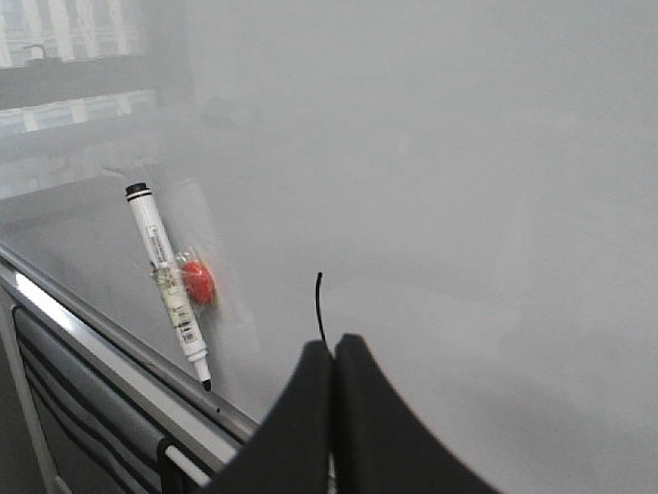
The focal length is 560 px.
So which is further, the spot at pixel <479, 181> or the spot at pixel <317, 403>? spot at pixel <479, 181>
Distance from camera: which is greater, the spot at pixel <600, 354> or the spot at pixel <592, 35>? spot at pixel <600, 354>
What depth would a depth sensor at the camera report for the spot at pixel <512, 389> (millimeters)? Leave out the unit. 229
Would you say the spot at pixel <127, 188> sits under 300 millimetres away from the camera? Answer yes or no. no
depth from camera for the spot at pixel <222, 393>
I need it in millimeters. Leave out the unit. 409
